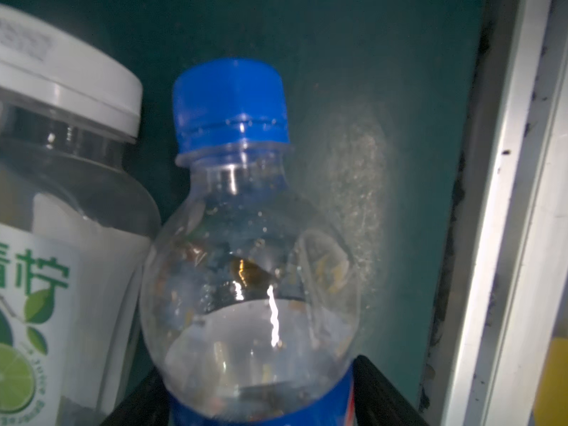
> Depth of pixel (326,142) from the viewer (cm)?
around 10.2 cm
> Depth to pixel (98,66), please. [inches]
around 2.5 in
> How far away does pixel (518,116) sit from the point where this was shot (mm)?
around 106 mm
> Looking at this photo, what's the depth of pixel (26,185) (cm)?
around 5.6 cm
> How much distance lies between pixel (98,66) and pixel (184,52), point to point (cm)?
around 3.9 cm
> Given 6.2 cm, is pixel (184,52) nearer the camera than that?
no
